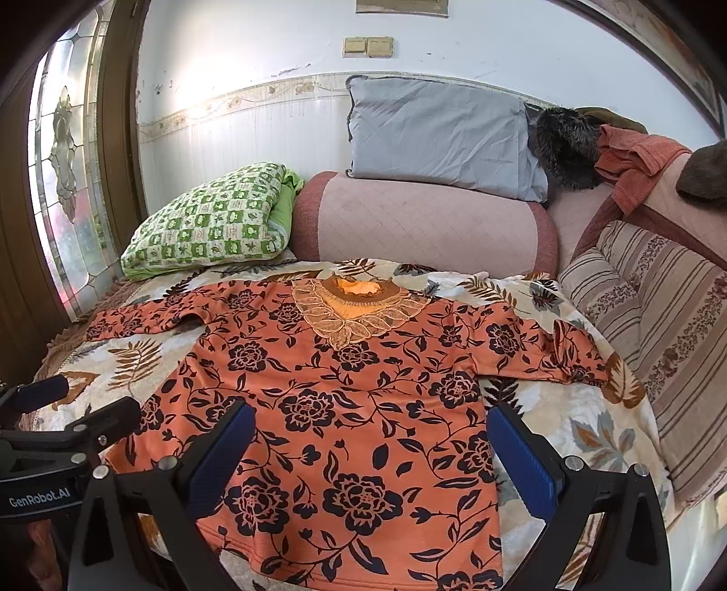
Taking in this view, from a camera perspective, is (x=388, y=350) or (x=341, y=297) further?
(x=341, y=297)

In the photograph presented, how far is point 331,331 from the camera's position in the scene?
19.52 inches

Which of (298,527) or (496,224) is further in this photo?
(496,224)

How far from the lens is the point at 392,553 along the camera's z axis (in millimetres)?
204

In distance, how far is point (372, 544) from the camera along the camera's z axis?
211mm

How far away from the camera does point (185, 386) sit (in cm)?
34.8

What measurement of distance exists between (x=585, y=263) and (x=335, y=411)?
2.568 ft

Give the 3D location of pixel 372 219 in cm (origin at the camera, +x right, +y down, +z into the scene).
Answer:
(1.5, -26.7, 72.2)

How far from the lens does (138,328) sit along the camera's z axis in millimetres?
454

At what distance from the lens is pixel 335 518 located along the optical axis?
23.0 cm

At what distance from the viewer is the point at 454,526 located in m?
0.222

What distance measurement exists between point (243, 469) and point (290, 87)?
3.735 feet

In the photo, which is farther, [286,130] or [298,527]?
[286,130]

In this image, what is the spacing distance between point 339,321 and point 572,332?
17.43 inches

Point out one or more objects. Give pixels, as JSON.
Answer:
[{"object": "striped cushion", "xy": [659, 328]}]

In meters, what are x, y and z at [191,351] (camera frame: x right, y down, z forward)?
(-0.306, 0.057, 0.414)

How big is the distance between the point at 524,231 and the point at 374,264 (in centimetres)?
45.5

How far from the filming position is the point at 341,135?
0.834 m
